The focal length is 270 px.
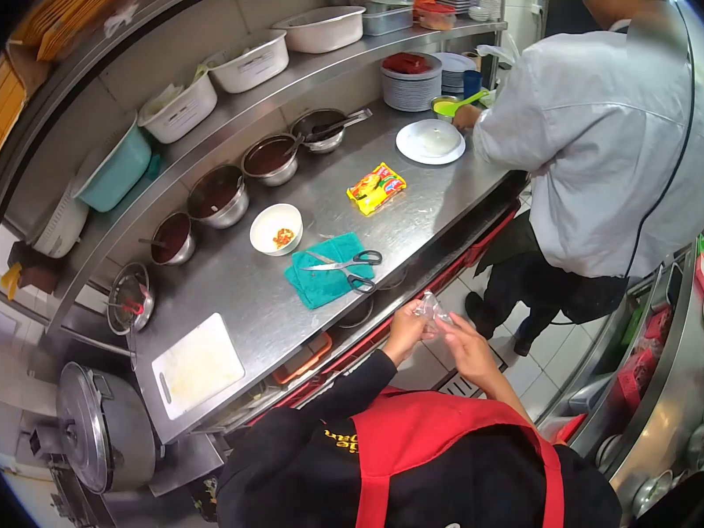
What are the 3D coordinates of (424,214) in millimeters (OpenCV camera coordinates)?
(191, -132, 695)

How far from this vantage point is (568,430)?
657 mm

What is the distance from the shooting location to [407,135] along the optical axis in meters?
0.781

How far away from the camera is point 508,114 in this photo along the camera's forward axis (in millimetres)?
313

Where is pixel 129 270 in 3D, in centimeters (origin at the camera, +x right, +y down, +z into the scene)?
(-75.8, 2.4, 69.6)

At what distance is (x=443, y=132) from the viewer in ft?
2.521

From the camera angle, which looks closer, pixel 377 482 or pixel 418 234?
pixel 377 482

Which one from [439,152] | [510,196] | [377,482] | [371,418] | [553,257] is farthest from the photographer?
[510,196]

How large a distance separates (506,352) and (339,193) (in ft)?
3.700

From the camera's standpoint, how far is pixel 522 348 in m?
1.117

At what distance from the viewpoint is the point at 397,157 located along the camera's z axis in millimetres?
796

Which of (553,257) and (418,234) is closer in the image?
(553,257)

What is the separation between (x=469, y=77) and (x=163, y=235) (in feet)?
4.161

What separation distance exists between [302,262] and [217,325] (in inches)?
11.69

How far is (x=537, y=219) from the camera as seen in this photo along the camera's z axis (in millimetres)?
405

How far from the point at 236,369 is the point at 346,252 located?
40.9cm

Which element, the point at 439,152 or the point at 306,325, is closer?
the point at 306,325

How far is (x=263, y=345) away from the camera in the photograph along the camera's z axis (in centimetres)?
62.5

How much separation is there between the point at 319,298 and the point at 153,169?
47.7 centimetres

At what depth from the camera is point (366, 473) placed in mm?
175

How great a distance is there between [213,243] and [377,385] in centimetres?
67.0

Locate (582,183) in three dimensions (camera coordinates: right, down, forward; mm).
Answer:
(318, -112, 262)

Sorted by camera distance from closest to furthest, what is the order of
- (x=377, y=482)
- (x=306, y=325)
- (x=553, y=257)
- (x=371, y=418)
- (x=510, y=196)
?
(x=377, y=482)
(x=371, y=418)
(x=553, y=257)
(x=306, y=325)
(x=510, y=196)
